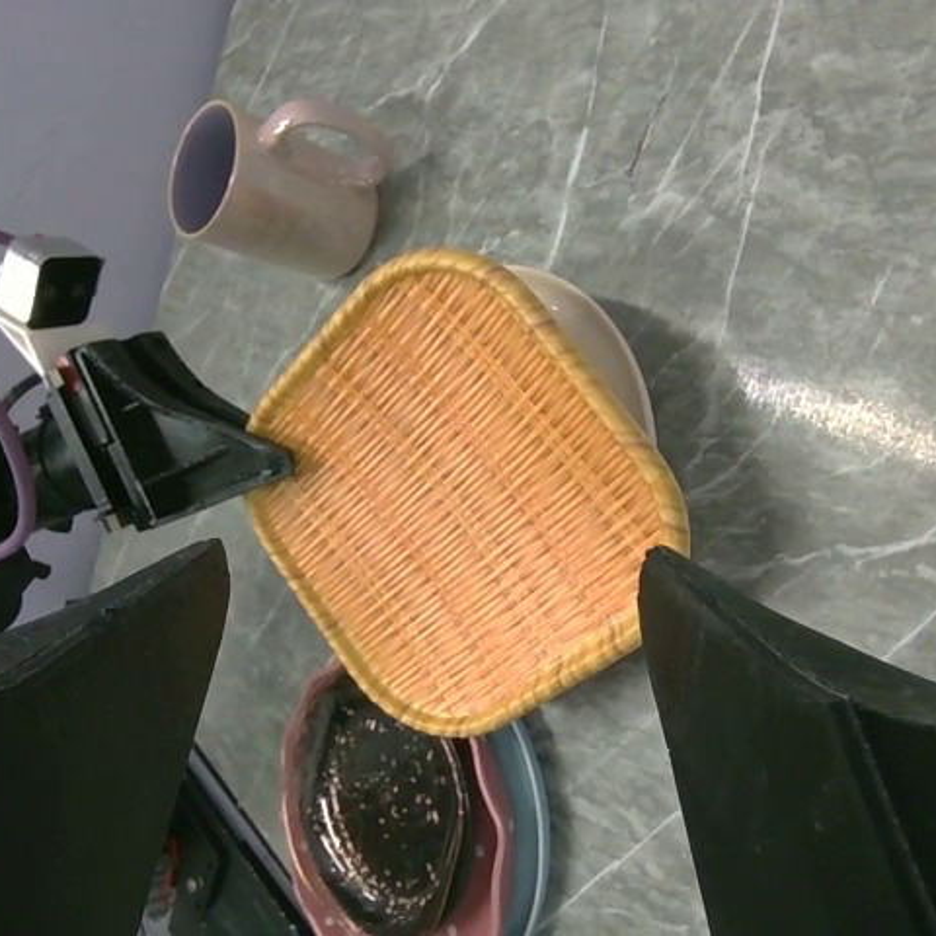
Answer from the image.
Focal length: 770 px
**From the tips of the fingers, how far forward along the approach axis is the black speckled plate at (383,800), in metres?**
0.053 m forward.

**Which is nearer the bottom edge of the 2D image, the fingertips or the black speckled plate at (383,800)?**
The black speckled plate at (383,800) is nearer the bottom of the 2D image than the fingertips.

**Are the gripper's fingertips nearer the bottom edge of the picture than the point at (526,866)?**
No.

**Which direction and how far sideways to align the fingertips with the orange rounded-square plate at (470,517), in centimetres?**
About 1.2 cm to the right.

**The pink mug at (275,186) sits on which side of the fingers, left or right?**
Hmm, left.

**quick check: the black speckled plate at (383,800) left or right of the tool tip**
I'd say left.

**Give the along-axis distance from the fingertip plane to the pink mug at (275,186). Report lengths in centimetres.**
That'd be 35.3 cm.

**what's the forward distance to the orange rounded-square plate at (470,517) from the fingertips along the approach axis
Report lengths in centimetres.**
13.0 cm or so.

